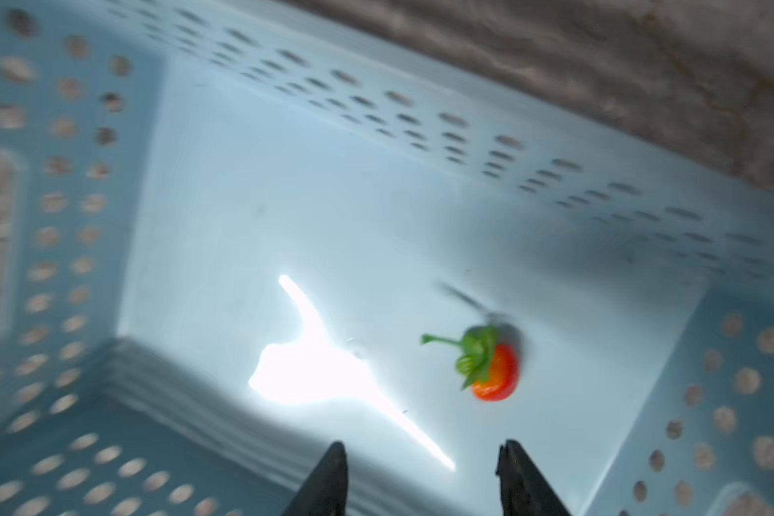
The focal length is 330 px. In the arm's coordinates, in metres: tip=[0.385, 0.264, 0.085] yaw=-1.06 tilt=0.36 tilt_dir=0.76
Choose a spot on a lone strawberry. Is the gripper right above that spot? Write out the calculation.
Lone strawberry: at (491, 373)
Spot straight below the gripper: (444, 366)
Gap right in the picture ≈ 0.023 m
Gap up in the picture ≈ 0.003 m
Picture right, in the arm's axes = (cos(yaw), sin(yaw)) = (cos(-1.06), sin(-1.06)) = (0.489, -0.872)
Picture up, in the arm's axes = (-sin(yaw), cos(yaw)) = (0.872, 0.489)
Move = gap right × picture right + gap up × picture up = 0.023 × (0.489, -0.872) + 0.003 × (0.872, 0.489) = (0.014, -0.019) m
Target = tip + move = (0.385, 0.264) + (0.014, -0.019) = (0.399, 0.245) m
Distance to move = √(0.014² + (-0.019)²) = 0.024 m
Lined up (within 0.02 m)? 0.024 ≥ 0.02, so no
